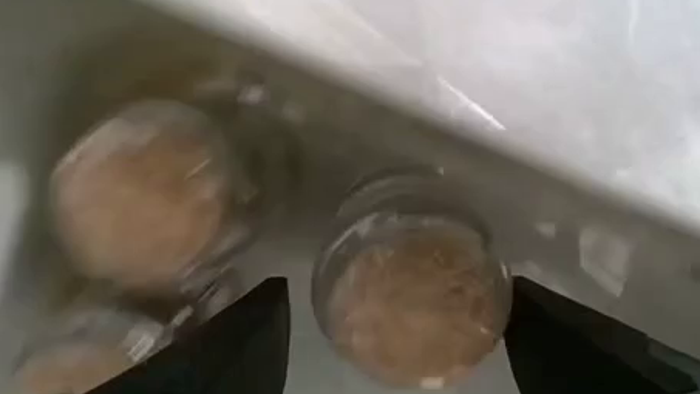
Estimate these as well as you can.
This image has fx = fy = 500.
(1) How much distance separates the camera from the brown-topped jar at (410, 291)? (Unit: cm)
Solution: 9.0 centimetres
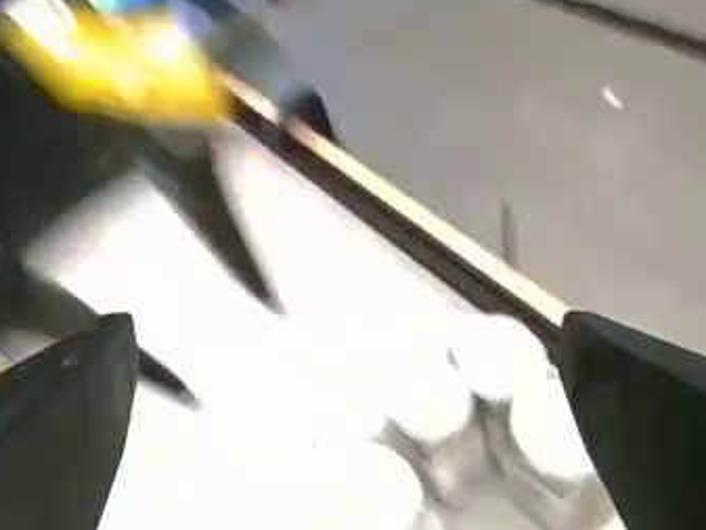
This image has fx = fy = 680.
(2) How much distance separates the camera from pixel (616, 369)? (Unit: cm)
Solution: 9.4 centimetres
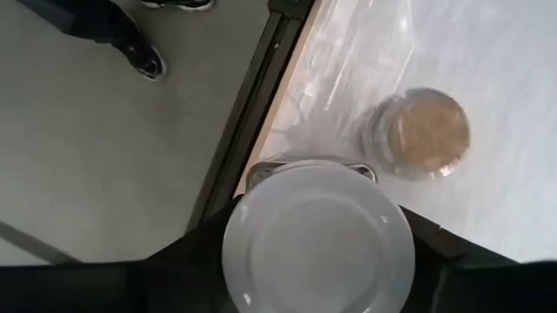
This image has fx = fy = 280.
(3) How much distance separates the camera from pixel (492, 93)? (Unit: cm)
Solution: 16.9 centimetres
